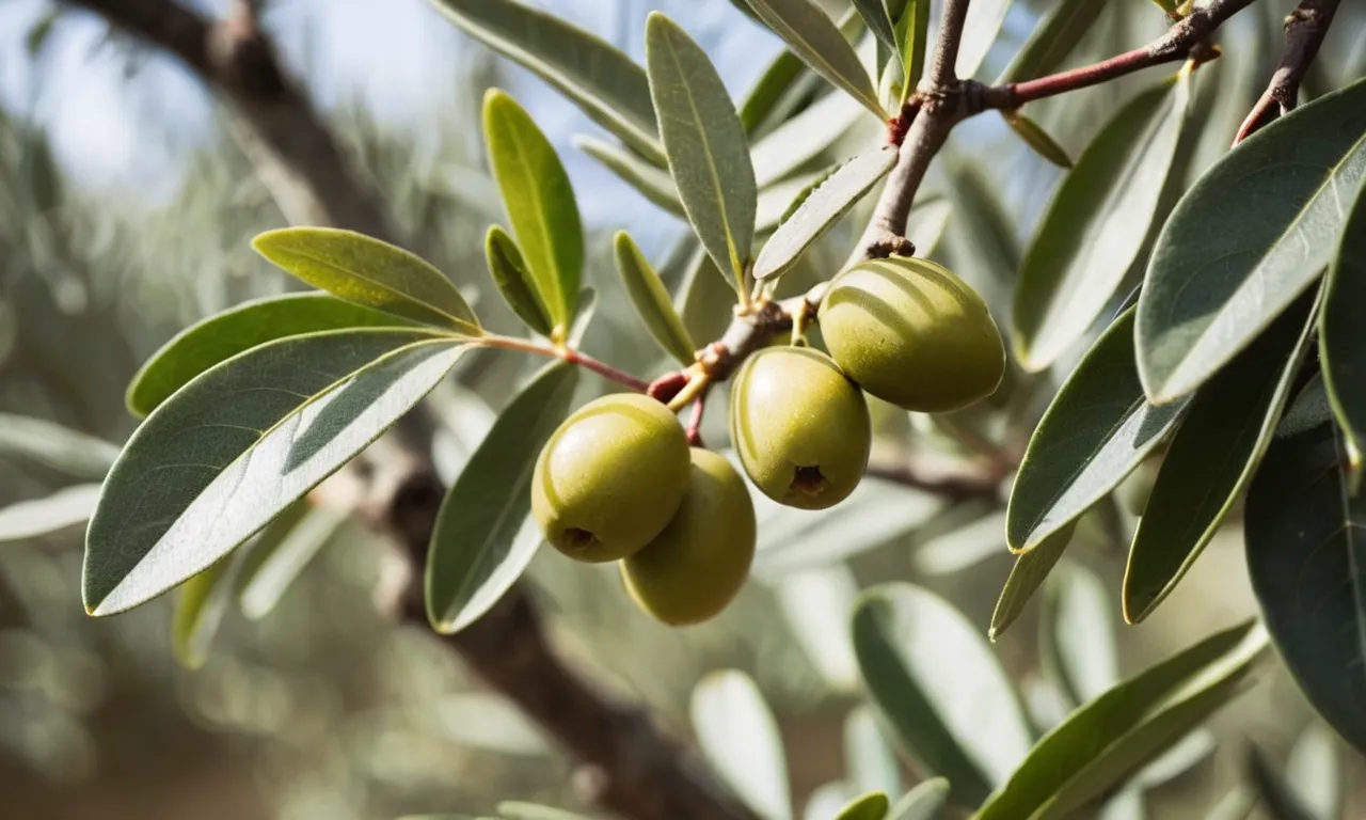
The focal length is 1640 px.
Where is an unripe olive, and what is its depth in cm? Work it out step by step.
Location: (912, 335)
Edge pixels: (827, 292), (1000, 380)
Apparent span = sqrt((1000 - 827)^2 + (380 - 292)^2) = 194 px
Actual span: about 2.1 cm
Depth = focal length * actual span / apparent span = 1640 * 2.1 / 194 = 17.8 cm
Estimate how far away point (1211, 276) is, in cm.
15.4
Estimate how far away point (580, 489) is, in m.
0.184
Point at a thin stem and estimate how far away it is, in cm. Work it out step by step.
Location: (566, 357)
Edge pixels: (481, 336), (649, 384)
Apparent span = sqrt((649 - 481)^2 + (384 - 336)^2) = 175 px
Actual span: about 2.3 cm
Depth = focal length * actual span / apparent span = 1640 * 2.3 / 175 = 21.6 cm
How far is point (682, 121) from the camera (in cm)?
18.9
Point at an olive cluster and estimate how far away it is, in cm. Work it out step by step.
Location: (774, 438)
Edge pixels: (565, 552), (982, 302)
Apparent span = sqrt((982 - 565)^2 + (552 - 302)^2) = 486 px
Actual span: about 5.5 cm
Depth = focal length * actual span / apparent span = 1640 * 5.5 / 486 = 18.6 cm
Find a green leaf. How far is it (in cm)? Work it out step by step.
Location: (248, 453)
Edge pixels: (83, 581), (419, 330)
Apparent span = sqrt((419 - 83)^2 + (581 - 330)^2) = 419 px
Actual span: about 4.6 cm
Depth = focal length * actual span / apparent span = 1640 * 4.6 / 419 = 18.0 cm
